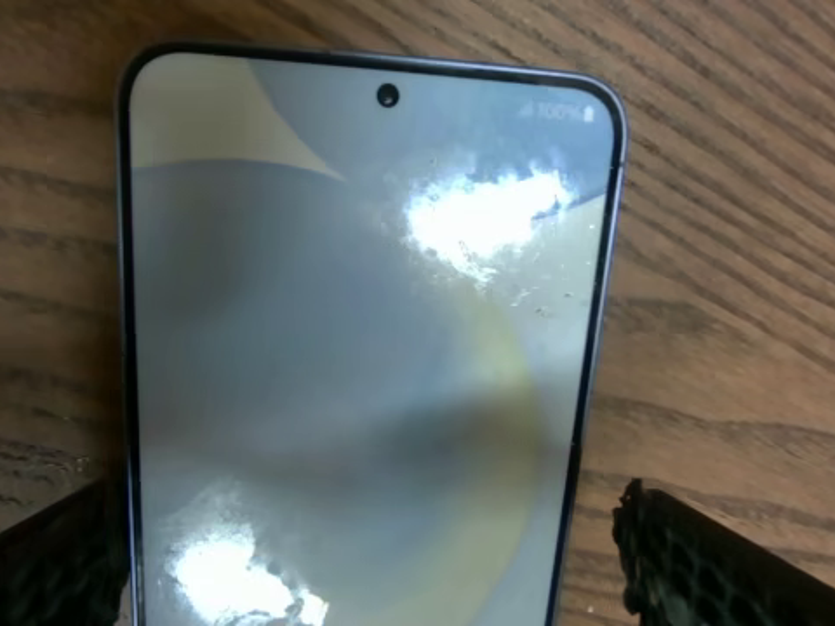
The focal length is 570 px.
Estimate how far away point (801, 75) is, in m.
0.099
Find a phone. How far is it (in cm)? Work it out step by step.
Position in the image: (371, 193)
Endpoints: (124, 334), (597, 334)
Size in pixels = 597 - 124 = 473 px
Real size: about 7.8 cm
Depth = focal length * real size / size in pixels = 570 * 7.8 / 473 = 9.4 cm
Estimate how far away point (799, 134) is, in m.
0.102
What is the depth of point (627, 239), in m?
0.101
